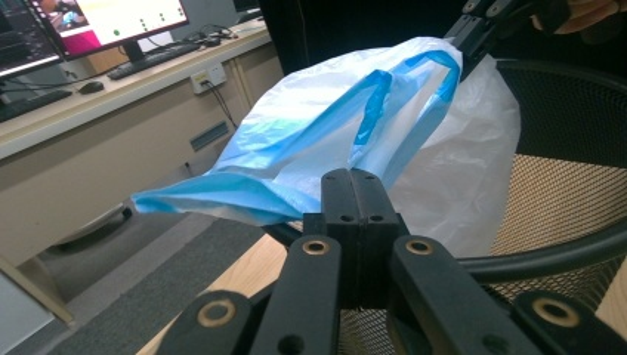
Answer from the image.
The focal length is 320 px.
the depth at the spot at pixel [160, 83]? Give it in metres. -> 1.330 m.
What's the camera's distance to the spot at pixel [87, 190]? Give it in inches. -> 48.9 in.
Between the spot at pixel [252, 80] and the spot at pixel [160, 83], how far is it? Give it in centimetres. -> 48.2 cm.
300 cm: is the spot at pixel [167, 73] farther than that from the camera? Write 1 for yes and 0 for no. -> 0
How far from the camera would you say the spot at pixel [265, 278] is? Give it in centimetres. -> 47.3 cm.
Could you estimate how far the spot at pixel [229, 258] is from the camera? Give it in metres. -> 1.378 m.
